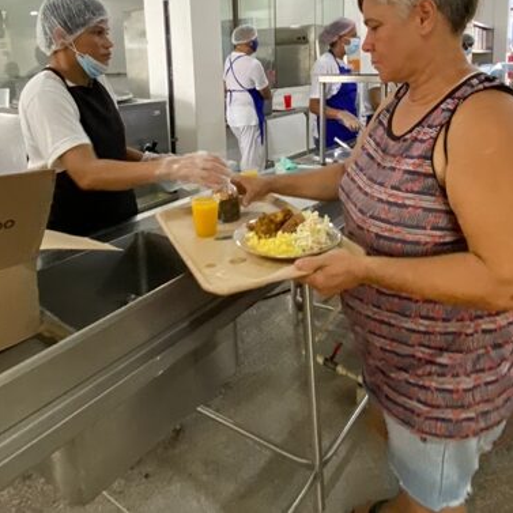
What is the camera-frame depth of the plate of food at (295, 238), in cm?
117.0
